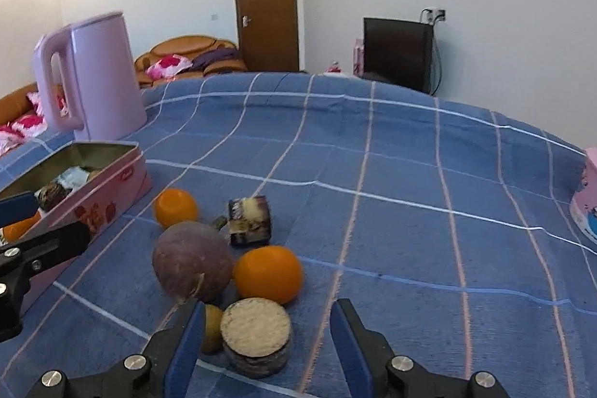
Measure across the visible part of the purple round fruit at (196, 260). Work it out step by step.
Actual span ≈ 4.5 cm
Opposite edges: (152, 256), (232, 265)
Span in the image = √((232 − 152)² + (265 − 256)²) = 81 px
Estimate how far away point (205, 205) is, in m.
0.257
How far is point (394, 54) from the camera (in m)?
1.434
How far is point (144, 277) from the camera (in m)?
0.195
